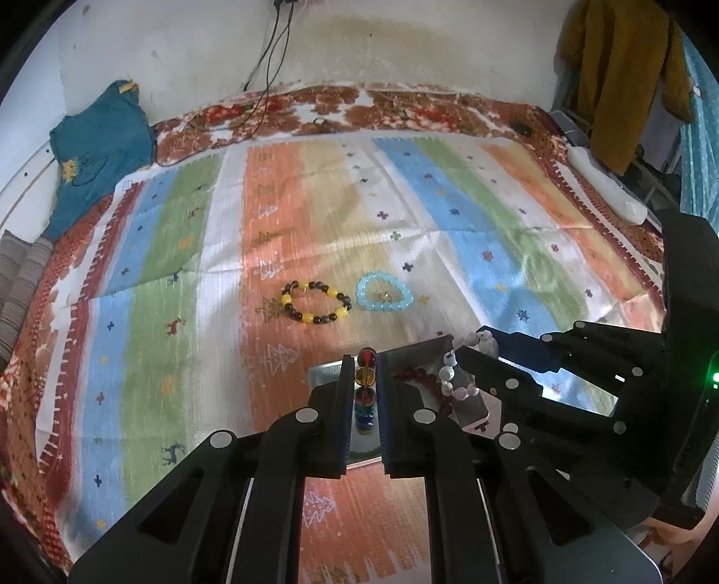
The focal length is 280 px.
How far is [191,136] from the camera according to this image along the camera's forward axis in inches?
23.80

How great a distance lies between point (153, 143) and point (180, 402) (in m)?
0.804

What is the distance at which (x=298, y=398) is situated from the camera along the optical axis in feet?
0.874

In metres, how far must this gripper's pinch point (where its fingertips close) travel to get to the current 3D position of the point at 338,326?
0.196

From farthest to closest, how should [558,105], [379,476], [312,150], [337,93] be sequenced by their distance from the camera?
[558,105]
[337,93]
[312,150]
[379,476]

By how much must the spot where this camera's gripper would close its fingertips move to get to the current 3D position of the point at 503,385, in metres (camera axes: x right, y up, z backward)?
(0.070, -0.010, 0.010)

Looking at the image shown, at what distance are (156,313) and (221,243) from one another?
149 millimetres

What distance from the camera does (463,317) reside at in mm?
335

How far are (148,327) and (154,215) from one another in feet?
0.901

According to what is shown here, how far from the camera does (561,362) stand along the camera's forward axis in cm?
12.0

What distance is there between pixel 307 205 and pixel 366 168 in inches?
6.81

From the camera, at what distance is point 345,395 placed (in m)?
0.088

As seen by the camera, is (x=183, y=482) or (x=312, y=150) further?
(x=312, y=150)

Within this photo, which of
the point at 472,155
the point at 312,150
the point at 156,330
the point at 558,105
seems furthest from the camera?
the point at 558,105

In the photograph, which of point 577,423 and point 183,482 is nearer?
point 183,482

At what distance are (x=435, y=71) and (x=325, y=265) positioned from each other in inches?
37.46

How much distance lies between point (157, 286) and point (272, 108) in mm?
689

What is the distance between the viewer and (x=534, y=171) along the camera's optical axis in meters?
0.653

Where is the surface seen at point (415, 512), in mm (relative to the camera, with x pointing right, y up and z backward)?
(48, -201, -196)

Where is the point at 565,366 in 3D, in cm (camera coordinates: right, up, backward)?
(11.4, -4.0, -12.3)

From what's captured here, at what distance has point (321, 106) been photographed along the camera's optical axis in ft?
2.318

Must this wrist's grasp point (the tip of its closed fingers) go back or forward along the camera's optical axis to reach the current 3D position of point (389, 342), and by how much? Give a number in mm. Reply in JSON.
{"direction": "forward", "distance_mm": 187}

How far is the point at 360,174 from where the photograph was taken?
1.688 ft

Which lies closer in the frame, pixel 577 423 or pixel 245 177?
pixel 577 423

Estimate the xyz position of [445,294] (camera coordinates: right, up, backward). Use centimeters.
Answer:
(10.8, 0.2, -35.7)

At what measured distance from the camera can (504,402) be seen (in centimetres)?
11.1

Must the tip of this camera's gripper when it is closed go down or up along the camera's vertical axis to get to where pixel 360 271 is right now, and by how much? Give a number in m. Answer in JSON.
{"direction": "up", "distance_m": 0.068}
